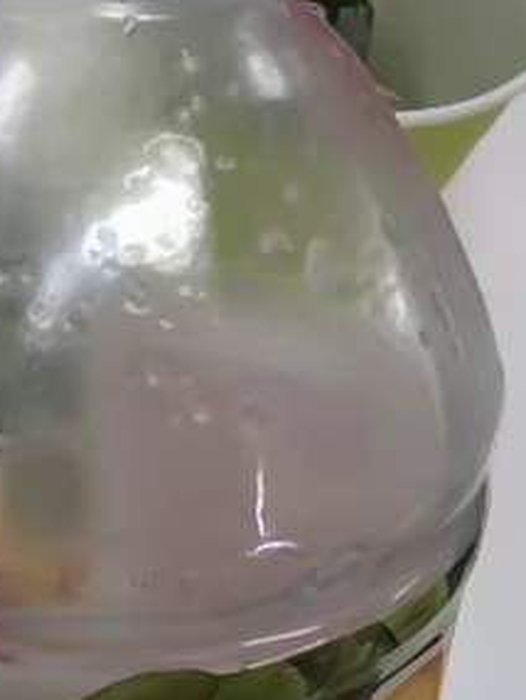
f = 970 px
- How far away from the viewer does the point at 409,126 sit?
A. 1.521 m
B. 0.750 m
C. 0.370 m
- C
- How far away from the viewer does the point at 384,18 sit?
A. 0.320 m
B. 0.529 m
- B
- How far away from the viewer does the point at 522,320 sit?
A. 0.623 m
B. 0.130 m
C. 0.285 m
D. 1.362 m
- A
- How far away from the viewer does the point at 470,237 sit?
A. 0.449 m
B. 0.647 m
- B
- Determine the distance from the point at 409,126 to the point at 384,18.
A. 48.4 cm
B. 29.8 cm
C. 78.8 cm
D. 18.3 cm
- D
